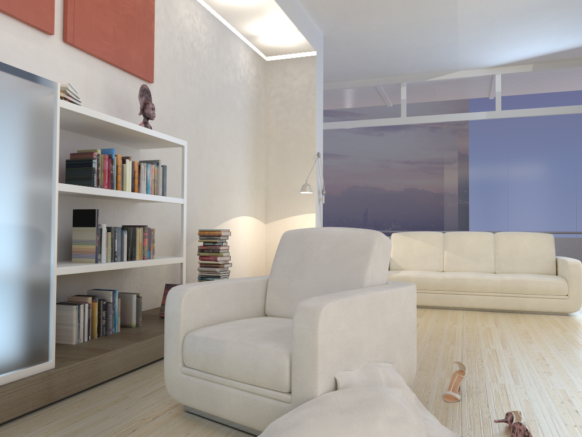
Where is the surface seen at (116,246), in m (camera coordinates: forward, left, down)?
(3.33, 1.15, 0.18)

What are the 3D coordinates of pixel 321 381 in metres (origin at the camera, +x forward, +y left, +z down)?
(1.84, -0.11, 0.60)

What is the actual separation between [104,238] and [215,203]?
2.33 metres

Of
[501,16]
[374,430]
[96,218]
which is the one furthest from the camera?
[501,16]

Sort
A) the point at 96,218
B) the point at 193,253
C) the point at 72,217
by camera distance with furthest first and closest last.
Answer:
the point at 193,253 > the point at 72,217 > the point at 96,218

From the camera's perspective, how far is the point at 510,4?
19.9 feet

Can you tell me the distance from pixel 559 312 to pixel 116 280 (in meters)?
4.30

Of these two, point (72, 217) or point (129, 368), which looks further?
point (72, 217)

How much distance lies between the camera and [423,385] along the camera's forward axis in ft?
9.03

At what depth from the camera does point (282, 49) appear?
6.62m

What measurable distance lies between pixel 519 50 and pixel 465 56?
77 cm

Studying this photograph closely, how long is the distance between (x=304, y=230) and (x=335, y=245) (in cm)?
25

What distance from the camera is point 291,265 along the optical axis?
8.81 feet

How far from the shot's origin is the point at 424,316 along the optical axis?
16.5 feet

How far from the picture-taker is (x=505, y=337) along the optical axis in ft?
13.3

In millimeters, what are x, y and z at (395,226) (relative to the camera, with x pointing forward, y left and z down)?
(14447, -3006, 236)

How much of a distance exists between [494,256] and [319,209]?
2261mm

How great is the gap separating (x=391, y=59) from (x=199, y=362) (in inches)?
270

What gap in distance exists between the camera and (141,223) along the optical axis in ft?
13.9

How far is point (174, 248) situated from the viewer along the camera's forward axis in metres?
4.71

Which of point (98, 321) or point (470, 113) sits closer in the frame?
point (98, 321)

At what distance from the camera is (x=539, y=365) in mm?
3200
